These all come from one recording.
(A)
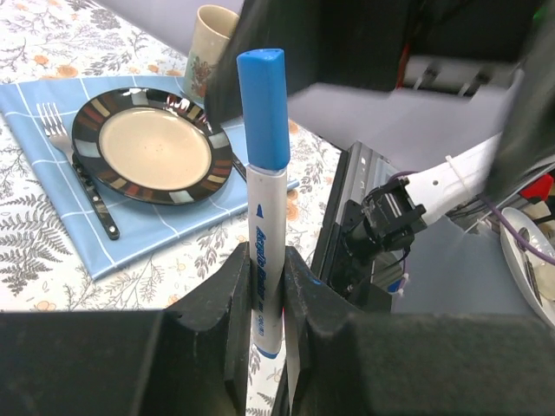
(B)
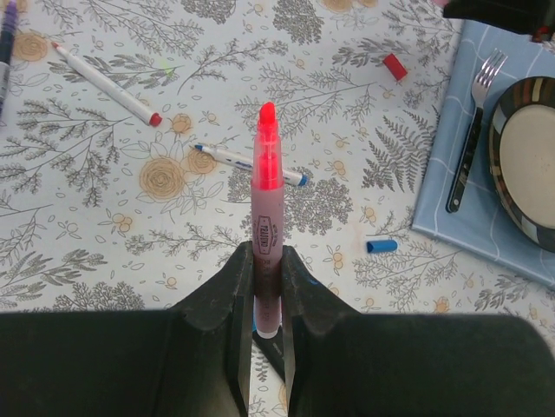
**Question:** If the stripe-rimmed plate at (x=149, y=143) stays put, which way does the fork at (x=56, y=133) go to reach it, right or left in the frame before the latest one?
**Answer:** Right.

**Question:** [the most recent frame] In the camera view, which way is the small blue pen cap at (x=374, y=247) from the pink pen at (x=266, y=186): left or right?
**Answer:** Right.

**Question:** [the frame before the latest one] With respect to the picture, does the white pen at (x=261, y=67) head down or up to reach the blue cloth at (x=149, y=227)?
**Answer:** Down.

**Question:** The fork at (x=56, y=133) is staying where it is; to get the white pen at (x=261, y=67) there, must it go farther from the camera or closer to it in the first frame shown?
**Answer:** Farther.

